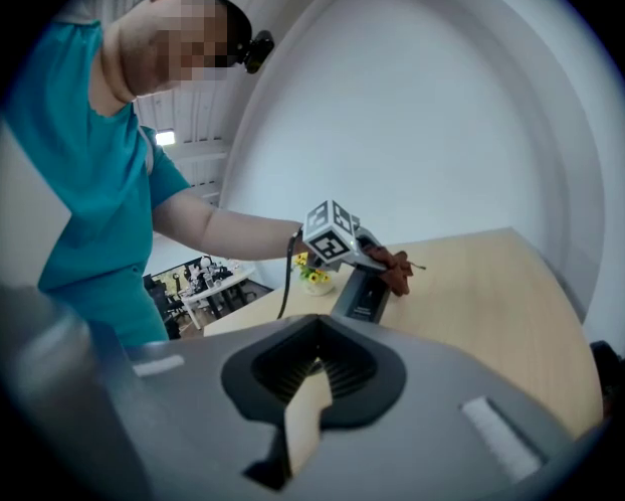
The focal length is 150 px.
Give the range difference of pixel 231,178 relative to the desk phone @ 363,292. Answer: Subtracting the depth of the desk phone @ 363,292 from that of pixel 231,178 gives 2.183 metres.
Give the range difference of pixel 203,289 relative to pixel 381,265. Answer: Subtracting the depth of pixel 381,265 from that of pixel 203,289 gives 1.100 metres.
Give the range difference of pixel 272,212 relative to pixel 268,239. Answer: Subtracting the depth of pixel 268,239 from that of pixel 272,212 gives 1.459 metres.
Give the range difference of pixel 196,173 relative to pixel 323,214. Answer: Subtracting the depth of pixel 323,214 from that of pixel 196,173 gives 2.362 metres.
